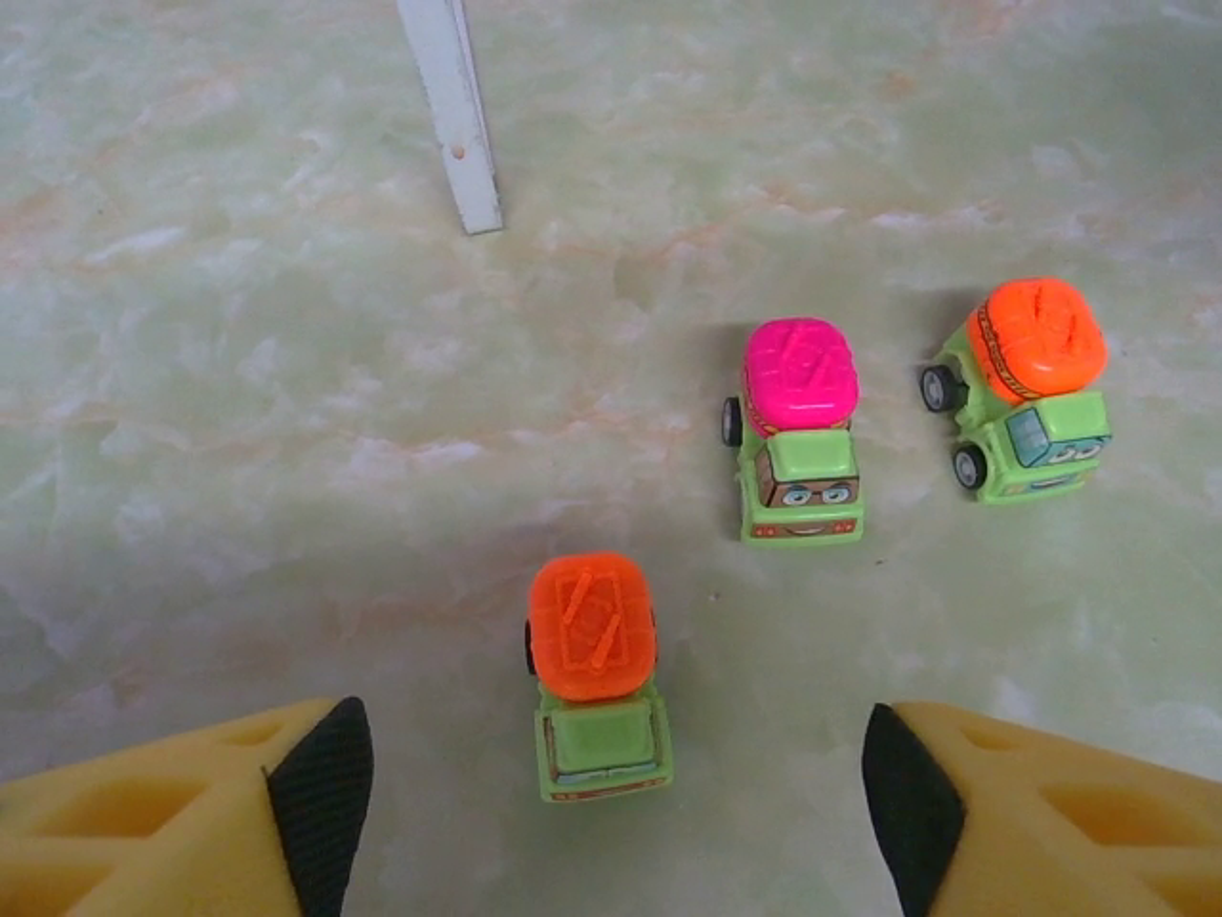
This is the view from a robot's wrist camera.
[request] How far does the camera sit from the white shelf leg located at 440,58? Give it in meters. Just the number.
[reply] 0.172
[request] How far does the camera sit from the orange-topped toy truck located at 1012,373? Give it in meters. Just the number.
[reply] 0.175
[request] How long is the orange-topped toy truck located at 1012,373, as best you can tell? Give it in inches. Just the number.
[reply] 2.1
